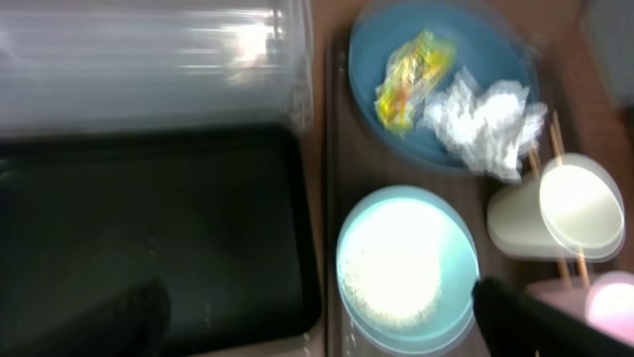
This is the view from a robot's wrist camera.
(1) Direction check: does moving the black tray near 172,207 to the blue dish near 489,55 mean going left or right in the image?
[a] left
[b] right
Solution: b
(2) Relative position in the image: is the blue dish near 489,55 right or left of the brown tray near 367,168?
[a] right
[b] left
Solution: a
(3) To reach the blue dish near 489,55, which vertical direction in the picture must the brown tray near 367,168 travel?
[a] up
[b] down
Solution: a
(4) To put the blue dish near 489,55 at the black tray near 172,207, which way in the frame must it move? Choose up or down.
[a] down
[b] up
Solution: a
